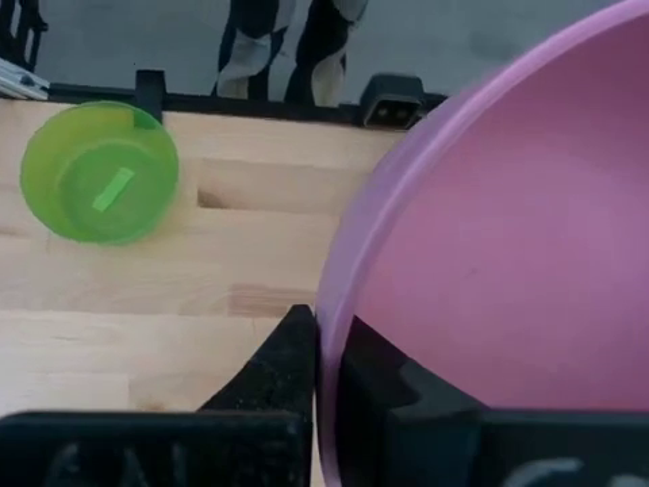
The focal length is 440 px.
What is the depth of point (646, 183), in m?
0.130
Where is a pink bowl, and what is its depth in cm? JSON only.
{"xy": [513, 259], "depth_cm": 13.7}
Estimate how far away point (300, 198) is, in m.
0.403
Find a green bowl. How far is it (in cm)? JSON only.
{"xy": [98, 181], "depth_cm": 38.0}
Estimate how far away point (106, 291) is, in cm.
35.9
